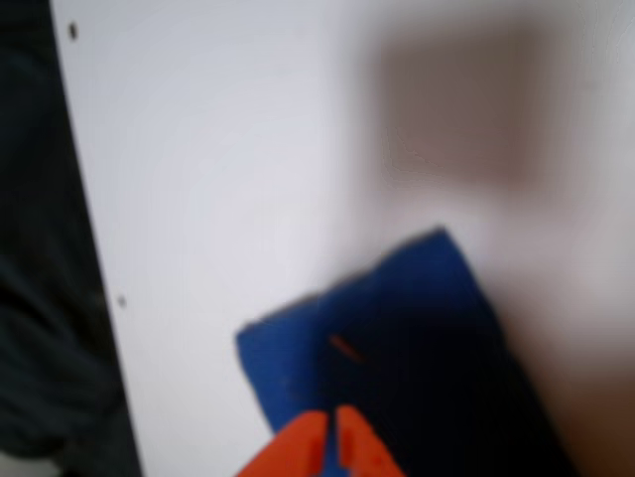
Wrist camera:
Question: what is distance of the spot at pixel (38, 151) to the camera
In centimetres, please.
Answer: 27.6

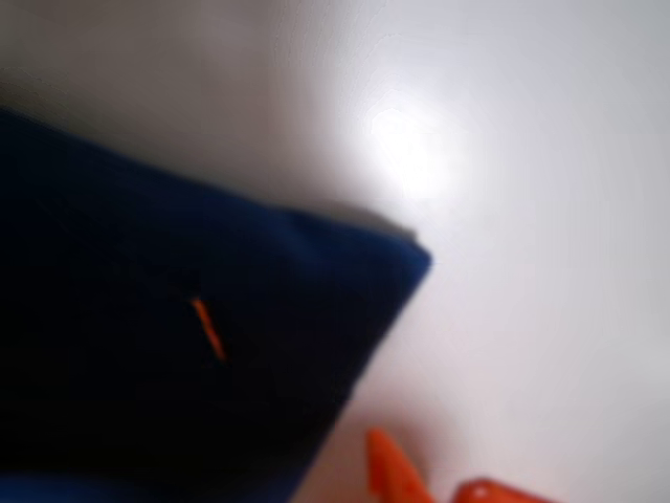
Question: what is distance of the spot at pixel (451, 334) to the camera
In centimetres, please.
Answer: 7.9

